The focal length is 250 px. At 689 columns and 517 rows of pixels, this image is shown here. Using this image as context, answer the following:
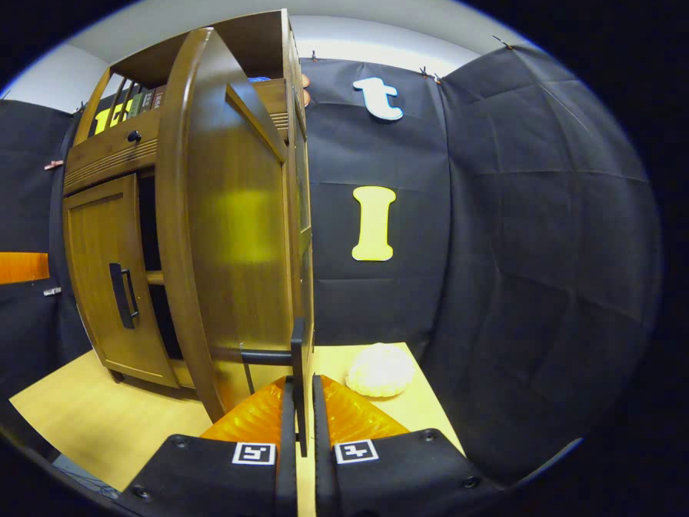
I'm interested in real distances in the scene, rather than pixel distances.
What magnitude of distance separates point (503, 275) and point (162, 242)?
91.7cm

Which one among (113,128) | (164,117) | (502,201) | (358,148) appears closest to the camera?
(164,117)

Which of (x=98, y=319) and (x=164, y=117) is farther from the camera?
(x=98, y=319)

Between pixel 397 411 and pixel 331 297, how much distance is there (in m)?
0.59

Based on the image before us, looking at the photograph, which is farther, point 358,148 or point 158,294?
point 358,148

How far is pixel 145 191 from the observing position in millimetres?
326

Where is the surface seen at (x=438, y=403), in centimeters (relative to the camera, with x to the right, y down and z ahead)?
(25.3, 39.2, 47.9)

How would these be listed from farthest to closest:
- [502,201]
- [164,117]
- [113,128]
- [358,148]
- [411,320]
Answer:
[411,320], [358,148], [502,201], [113,128], [164,117]

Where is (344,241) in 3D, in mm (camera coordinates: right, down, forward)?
(3, -71, 942)

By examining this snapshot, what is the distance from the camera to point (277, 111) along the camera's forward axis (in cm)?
30.5

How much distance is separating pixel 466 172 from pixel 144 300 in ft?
3.73

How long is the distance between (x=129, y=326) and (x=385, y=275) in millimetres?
896

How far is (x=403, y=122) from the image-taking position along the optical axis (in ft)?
2.92

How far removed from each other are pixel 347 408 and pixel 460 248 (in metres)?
1.00

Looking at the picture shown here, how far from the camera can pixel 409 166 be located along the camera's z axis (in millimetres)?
929

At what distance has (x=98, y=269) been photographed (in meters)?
0.31

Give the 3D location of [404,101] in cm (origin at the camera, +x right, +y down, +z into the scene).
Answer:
(30.9, -78.7, 87.9)

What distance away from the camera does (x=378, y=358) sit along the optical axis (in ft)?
1.88

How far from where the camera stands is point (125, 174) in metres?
0.29

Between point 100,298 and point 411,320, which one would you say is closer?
point 100,298

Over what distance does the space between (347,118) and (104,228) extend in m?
0.92

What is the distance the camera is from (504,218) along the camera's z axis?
0.72 metres

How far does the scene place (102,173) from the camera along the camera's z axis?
273 mm
